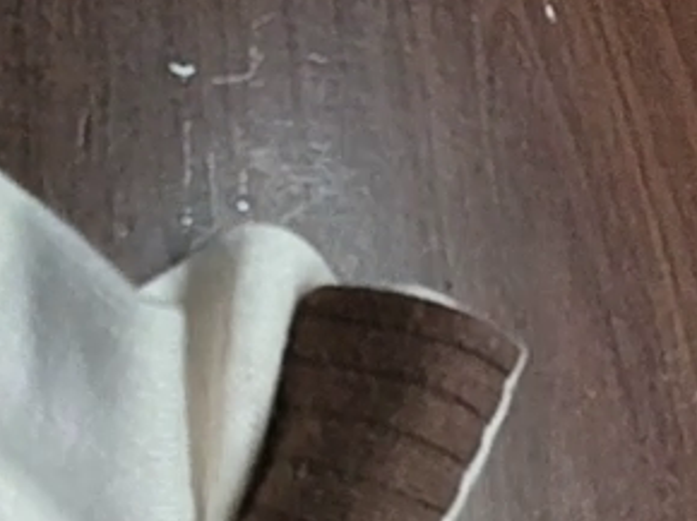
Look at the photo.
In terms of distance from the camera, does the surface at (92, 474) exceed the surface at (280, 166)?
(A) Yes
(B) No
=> B
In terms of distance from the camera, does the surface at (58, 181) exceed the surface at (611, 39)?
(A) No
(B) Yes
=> A
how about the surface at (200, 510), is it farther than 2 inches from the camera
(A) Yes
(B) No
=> A
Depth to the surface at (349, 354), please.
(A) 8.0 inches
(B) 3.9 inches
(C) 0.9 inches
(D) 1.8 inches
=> B
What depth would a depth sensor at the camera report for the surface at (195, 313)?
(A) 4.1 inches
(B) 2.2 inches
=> A
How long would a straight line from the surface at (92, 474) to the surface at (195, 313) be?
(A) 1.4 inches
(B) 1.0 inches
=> B
